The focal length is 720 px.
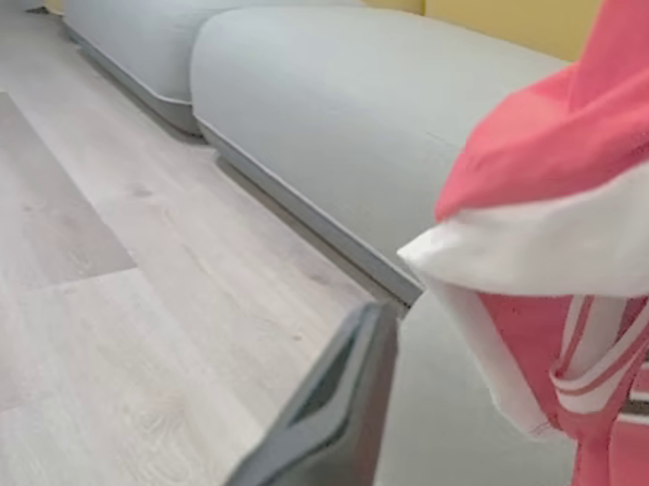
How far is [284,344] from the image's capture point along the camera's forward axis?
1130 millimetres

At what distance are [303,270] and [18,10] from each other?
2.58 metres

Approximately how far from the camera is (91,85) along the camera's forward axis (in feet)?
7.82

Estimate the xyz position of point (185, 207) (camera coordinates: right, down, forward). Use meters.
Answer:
(-0.268, -0.074, 1.602)

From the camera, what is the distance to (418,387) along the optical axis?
0.60 metres

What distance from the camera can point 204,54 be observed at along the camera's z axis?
1693 millimetres

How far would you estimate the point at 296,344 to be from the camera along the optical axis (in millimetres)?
1126

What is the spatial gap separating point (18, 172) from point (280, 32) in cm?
65.8

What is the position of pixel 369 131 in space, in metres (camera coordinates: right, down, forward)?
(0.068, -0.173, 1.130)

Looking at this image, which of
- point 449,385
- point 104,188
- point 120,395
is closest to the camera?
point 449,385

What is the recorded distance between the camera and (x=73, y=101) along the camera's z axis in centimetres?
224.7

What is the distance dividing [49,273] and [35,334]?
19.4 cm

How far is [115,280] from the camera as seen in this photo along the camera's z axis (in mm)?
1328

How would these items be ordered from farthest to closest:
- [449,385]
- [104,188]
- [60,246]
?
[104,188] > [60,246] > [449,385]

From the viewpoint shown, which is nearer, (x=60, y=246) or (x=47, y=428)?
(x=47, y=428)

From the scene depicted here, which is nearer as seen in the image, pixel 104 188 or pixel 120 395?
pixel 120 395

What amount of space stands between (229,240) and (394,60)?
1.508 ft

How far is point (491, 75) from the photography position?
46.29 inches

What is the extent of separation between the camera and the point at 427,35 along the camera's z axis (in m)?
1.45

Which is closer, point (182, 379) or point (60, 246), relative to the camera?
point (182, 379)

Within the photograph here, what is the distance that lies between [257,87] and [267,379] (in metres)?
0.65

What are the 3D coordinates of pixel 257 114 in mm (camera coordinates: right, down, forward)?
(-122, -248, 1477)

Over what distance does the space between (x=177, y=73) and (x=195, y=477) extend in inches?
47.25
